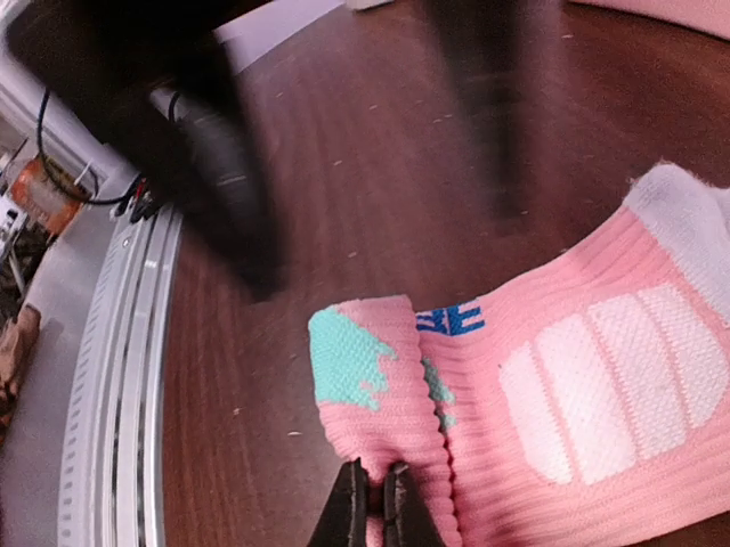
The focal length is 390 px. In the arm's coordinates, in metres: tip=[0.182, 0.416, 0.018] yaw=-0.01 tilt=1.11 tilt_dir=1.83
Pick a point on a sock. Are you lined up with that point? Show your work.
Sock: pixel (553, 407)
Spot straight below the gripper: (398, 481)
Offset right in the picture ~ 0.048 m
Offset up in the picture ~ 0.012 m
Picture right, in the arm's axes = (cos(yaw), sin(yaw)) = (cos(-0.01), sin(-0.01)) = (1.000, -0.010)
Picture up, in the arm's axes = (-sin(yaw), cos(yaw)) = (0.010, 1.000)
Move = offset right * picture right + offset up * picture up = 0.048 * (1.000, -0.010) + 0.012 * (0.010, 1.000) = (0.048, 0.012) m
Target = tip + move = (0.182, 0.416) + (0.048, 0.012) = (0.230, 0.428) m
Distance to move = sqrt(0.048**2 + 0.012**2) = 0.049 m
Lined up (within 0.02 m)? 0.049 >= 0.02, so no
